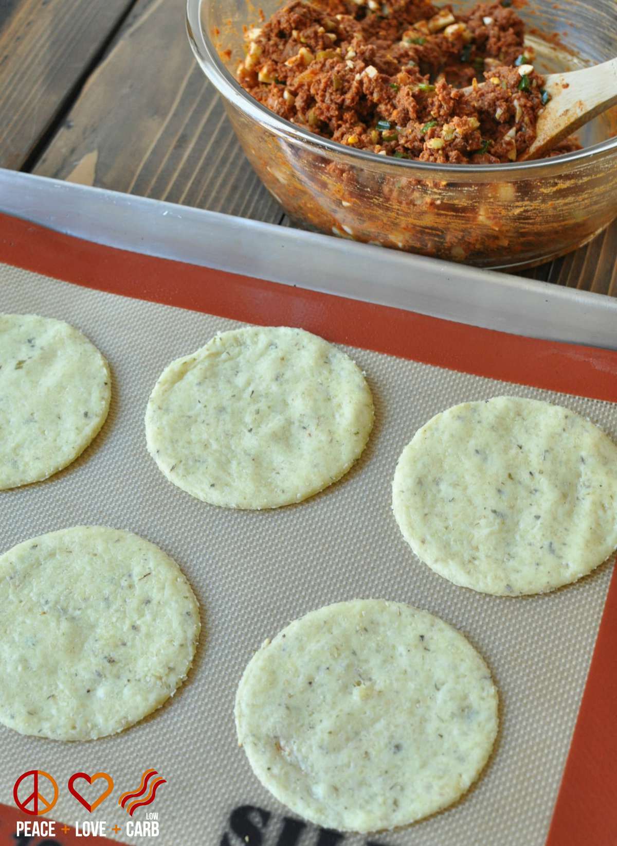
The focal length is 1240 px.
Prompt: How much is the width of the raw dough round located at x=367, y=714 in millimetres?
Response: about 96mm

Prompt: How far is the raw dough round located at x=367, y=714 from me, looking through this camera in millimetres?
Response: about 462mm

